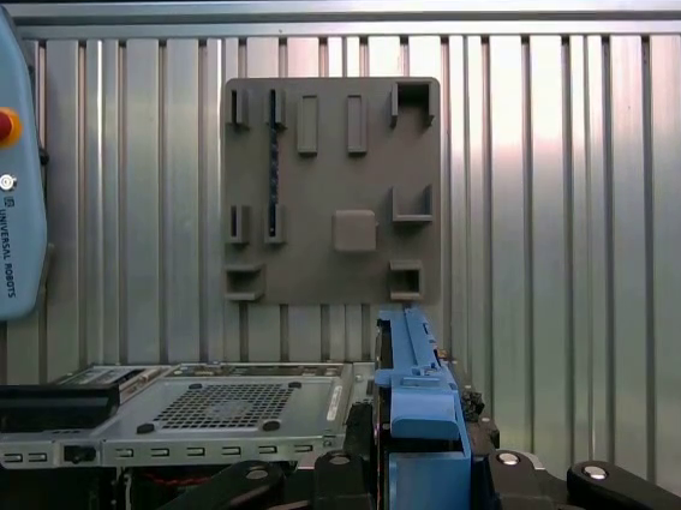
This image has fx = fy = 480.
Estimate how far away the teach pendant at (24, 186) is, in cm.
43.6
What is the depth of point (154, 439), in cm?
29.1
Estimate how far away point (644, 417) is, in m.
0.463
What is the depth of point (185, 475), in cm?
29.8
